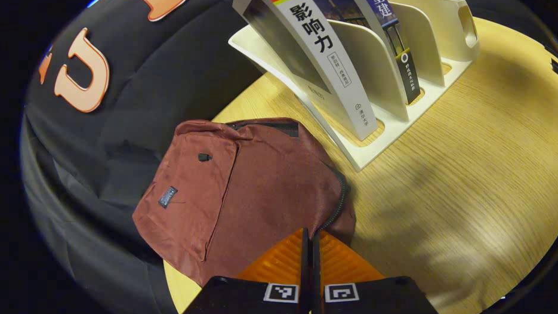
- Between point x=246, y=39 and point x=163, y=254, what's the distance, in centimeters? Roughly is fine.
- 42 cm
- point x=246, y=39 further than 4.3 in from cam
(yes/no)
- Yes
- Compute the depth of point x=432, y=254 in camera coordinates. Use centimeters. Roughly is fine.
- 11 cm
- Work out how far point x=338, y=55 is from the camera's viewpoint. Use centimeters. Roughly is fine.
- 14 cm
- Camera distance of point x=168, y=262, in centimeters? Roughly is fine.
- 22 cm
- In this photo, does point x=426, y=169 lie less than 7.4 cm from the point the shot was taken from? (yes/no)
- No
